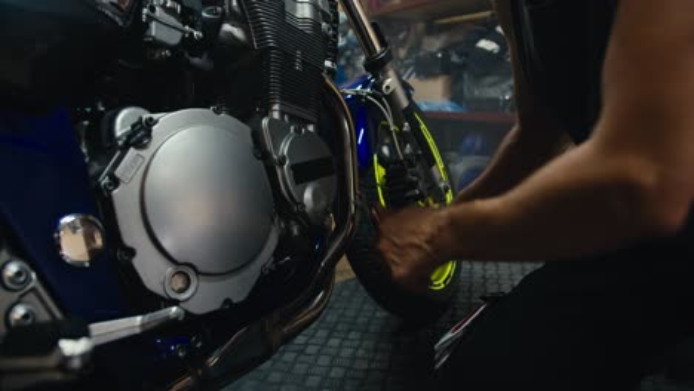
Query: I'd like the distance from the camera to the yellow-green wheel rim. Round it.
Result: 1.6 meters
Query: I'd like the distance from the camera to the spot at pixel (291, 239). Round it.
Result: 1.3 meters
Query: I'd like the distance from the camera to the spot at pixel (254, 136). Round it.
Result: 1.3 meters
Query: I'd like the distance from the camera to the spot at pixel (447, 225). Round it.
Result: 1.0 meters
